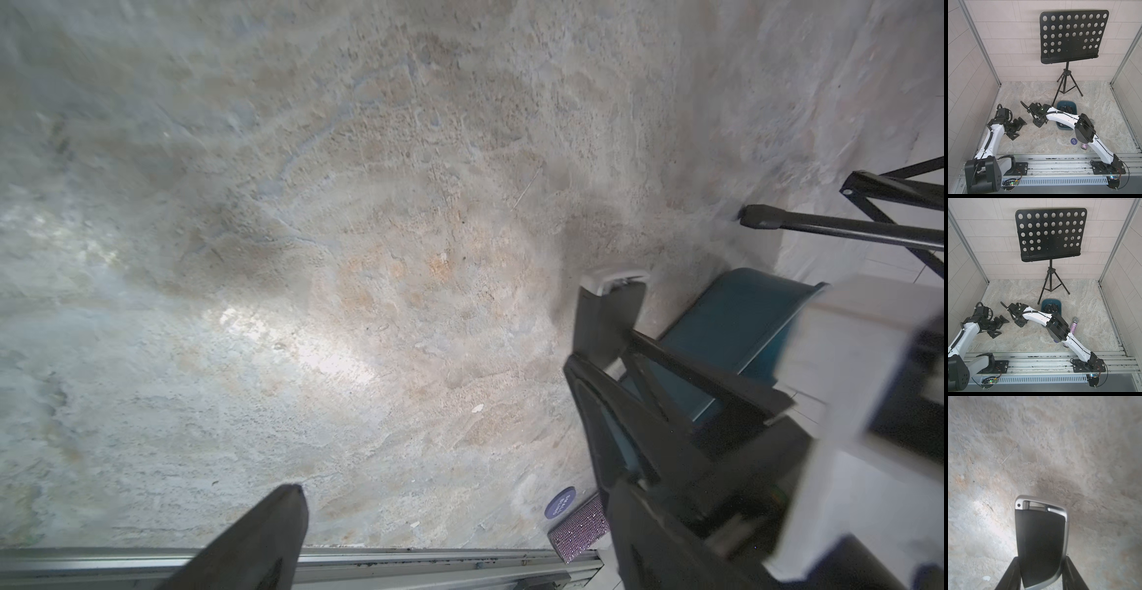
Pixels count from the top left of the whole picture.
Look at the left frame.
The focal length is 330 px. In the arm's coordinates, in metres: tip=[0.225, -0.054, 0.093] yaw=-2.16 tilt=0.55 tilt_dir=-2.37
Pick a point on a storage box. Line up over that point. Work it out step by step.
Storage box: at (736, 327)
Spot straight below the gripper: (368, 335)
Offset right in the picture: about 0.292 m
Offset up in the picture: about -0.071 m (as if seen from straight overhead; perspective puts the point's pixel above the landing spot)
Picture right, in the arm's axes = (cos(yaw), sin(yaw)) = (cos(-2.16), sin(-2.16)) = (-0.556, -0.831)
Picture up, in the arm's axes = (-sin(yaw), cos(yaw)) = (0.831, -0.556)
Move = offset right * picture right + offset up * picture up = 0.292 * (-0.556, -0.831) + (-0.071) * (0.831, -0.556) = (-0.221, -0.203) m
Target = tip + move = (0.225, -0.054) + (-0.221, -0.203) = (0.004, -0.257) m
Distance to move = sqrt((-0.221)^2 + (-0.203)^2) = 0.300 m
Lined up to begin with (within 0.02 m)? 0.300 >= 0.02, so no
